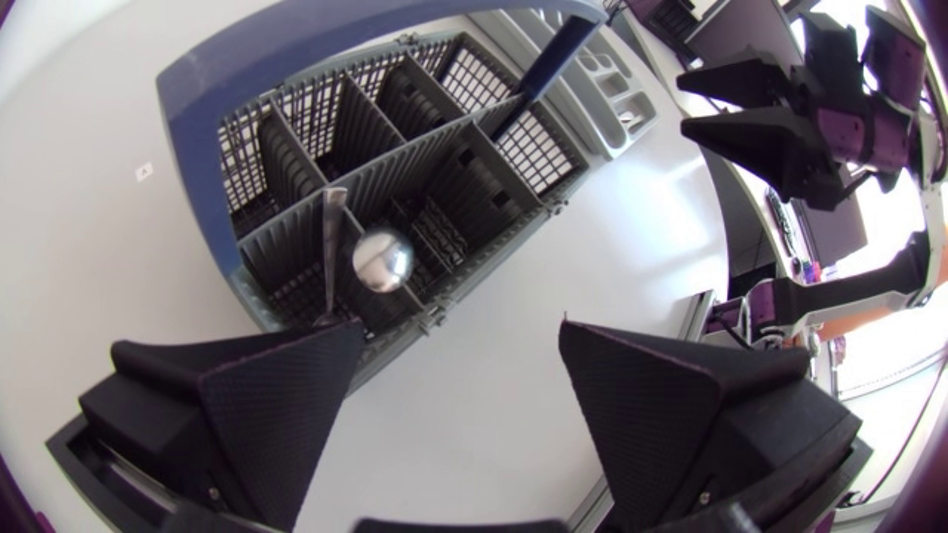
<question>The spoon @ [379, 259]: how wide in mm?</question>
<answer>29</answer>
<question>At what distance from the camera does the spoon @ [379, 259] appear in mm?</question>
<answer>145</answer>
